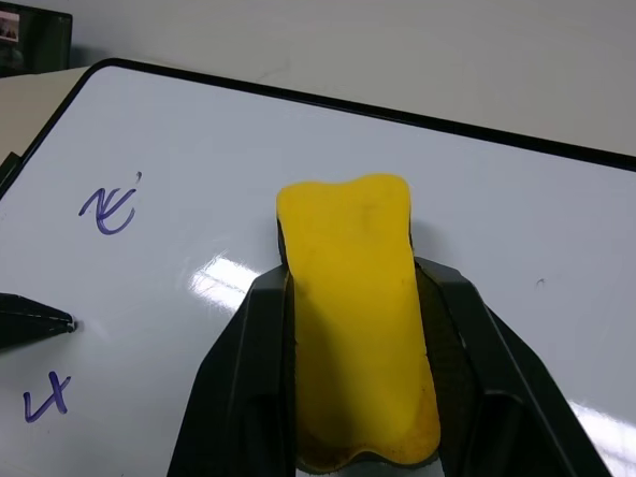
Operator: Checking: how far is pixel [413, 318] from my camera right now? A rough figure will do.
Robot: 9 cm.
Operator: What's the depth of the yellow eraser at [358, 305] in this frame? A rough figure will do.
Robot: 9 cm.
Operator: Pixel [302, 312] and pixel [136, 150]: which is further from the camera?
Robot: Pixel [136, 150].
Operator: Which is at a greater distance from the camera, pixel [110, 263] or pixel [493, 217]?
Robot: Pixel [110, 263].
